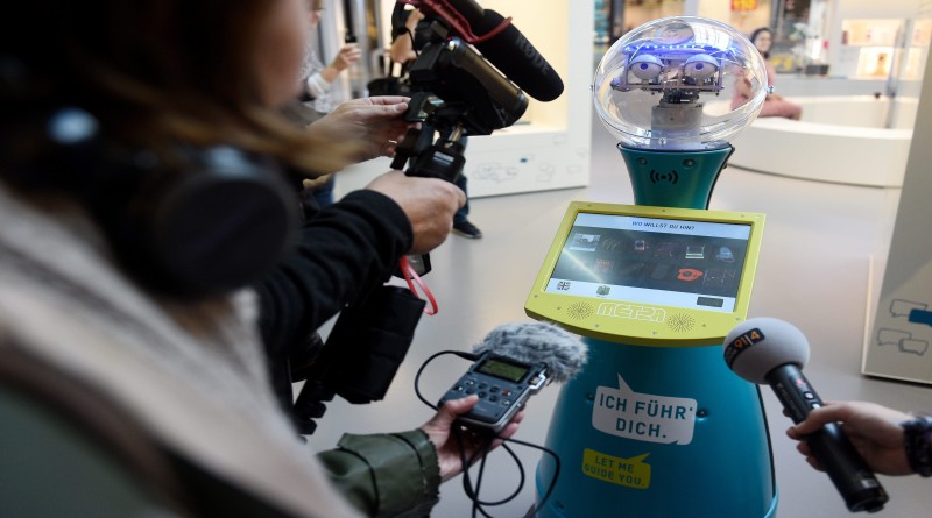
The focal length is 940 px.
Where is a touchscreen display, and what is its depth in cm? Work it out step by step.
Pixel: (652, 262)
Edge pixels: (557, 260), (743, 264)
Apparent size = √((743 − 557)² + (264 − 260)²) = 186 px
Actual size ≈ 36.4 cm
Distance = focal length × actual size ÷ apparent size = 940 × 36.4 ÷ 186 = 184.0 cm
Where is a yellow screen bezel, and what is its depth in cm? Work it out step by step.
Pixel: (634, 311)
Edge pixels: (524, 304), (753, 278)
Apparent size = √((753 − 524)² + (304 − 278)²) = 230 px
Actual size ≈ 43.0 cm
Distance = focal length × actual size ÷ apparent size = 940 × 43.0 ÷ 230 = 175.7 cm
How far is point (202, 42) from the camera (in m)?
0.886
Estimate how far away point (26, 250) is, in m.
0.822
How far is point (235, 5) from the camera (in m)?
0.889
